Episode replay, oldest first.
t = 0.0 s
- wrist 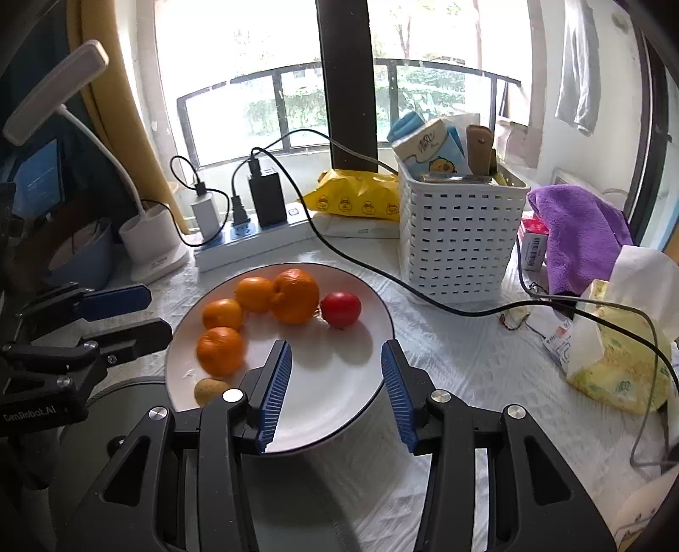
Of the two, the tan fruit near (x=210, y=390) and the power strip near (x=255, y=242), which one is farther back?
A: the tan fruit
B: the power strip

B

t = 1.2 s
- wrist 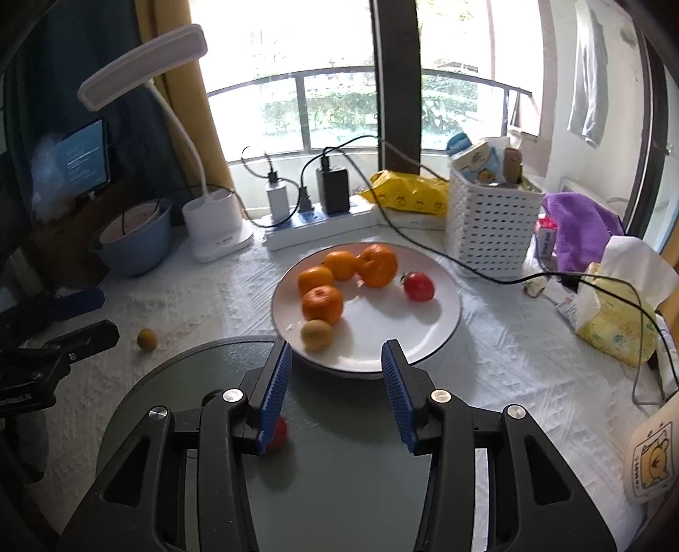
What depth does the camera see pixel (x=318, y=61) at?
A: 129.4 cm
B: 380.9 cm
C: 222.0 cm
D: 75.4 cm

A

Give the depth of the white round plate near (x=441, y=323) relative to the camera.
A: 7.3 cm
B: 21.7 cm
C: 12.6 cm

B

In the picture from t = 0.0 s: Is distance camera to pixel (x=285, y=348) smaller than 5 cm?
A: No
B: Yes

A

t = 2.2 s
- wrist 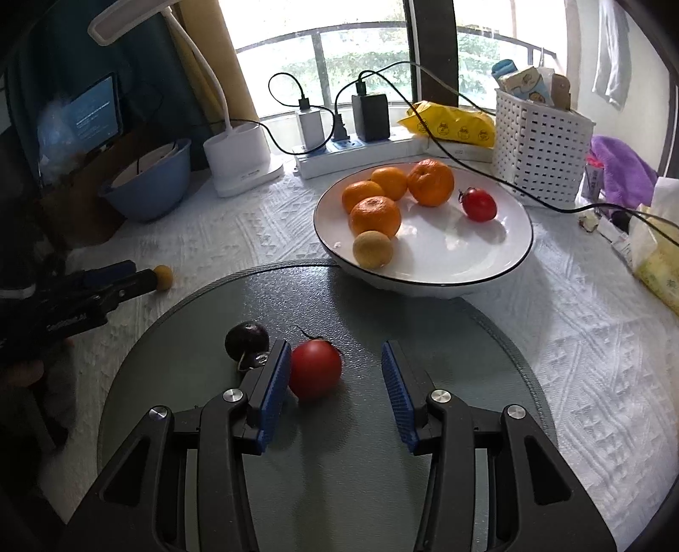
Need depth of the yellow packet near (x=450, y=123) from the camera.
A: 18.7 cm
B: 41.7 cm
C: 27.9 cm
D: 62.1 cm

C

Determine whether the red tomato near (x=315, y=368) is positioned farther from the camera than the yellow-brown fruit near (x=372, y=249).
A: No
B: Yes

A

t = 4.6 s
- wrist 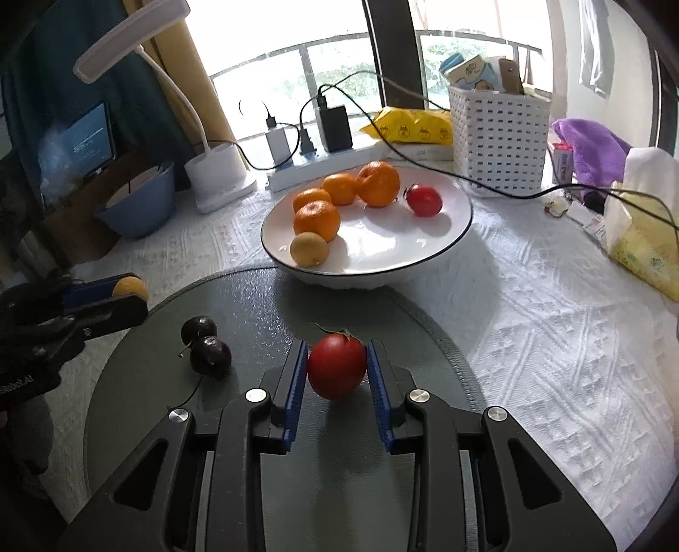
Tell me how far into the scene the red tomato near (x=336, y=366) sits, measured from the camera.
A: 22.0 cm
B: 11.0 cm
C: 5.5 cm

B

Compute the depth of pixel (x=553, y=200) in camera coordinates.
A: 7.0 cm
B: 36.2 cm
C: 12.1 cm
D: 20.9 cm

D

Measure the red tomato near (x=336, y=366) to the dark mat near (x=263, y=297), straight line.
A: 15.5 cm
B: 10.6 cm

B

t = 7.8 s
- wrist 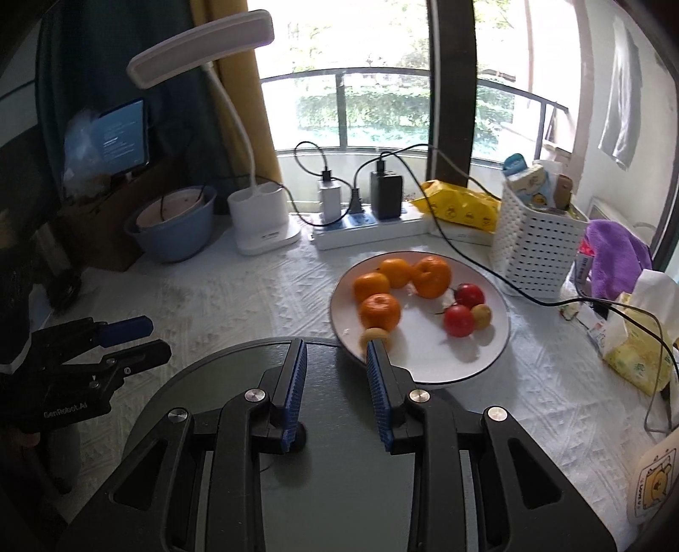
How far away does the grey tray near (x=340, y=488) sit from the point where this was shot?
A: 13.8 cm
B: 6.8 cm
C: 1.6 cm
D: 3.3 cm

A

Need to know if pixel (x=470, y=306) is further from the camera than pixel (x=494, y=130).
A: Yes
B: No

B

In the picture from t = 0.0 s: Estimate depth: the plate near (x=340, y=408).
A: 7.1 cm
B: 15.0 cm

B

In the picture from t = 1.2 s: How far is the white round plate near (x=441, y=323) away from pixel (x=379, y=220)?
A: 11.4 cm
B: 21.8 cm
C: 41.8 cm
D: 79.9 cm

B

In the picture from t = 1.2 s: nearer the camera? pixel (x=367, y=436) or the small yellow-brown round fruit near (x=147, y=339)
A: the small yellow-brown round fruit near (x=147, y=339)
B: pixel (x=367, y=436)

B

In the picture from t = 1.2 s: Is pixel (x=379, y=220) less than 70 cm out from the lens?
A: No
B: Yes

B

